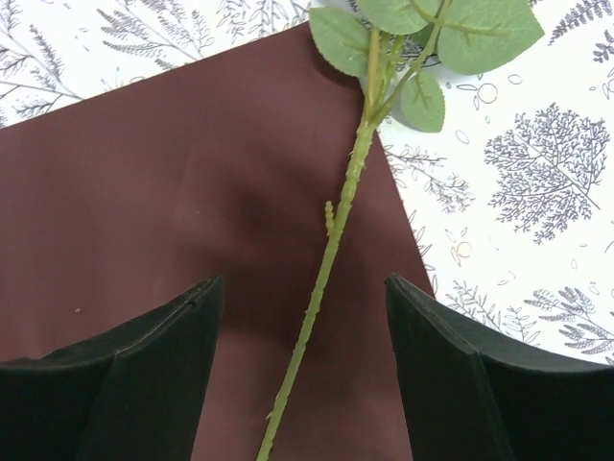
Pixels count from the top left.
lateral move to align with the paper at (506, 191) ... 0.093 m right
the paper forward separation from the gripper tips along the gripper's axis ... 0.046 m
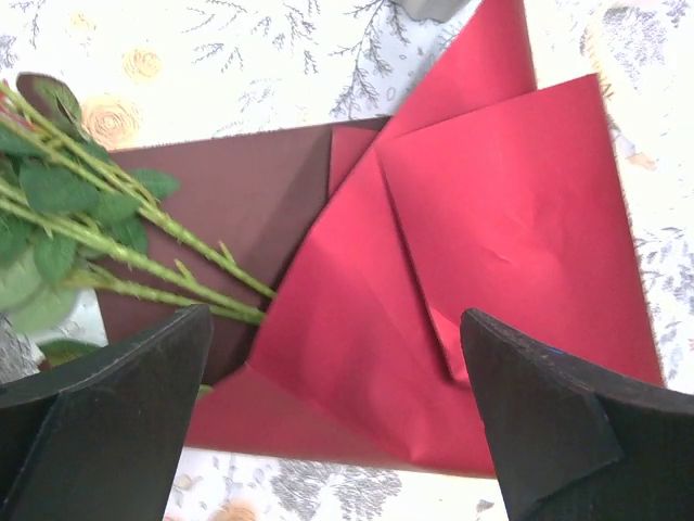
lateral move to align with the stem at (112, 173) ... 0.122 m left
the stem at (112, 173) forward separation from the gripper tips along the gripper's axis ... 0.102 m
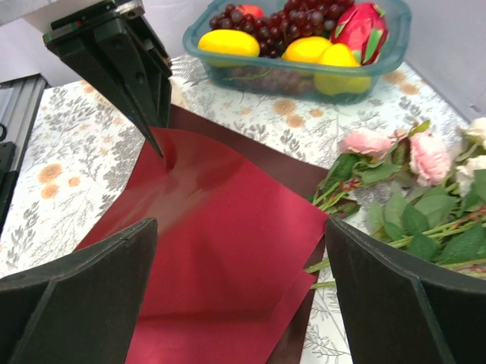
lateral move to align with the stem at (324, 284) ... 0.090 m right
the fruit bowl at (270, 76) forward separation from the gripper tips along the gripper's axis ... 0.371 m
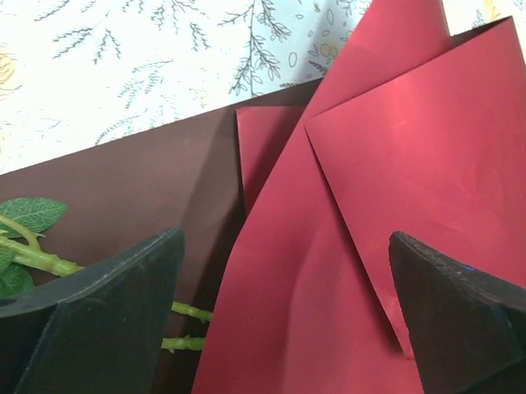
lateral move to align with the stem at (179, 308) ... 0.058 m left
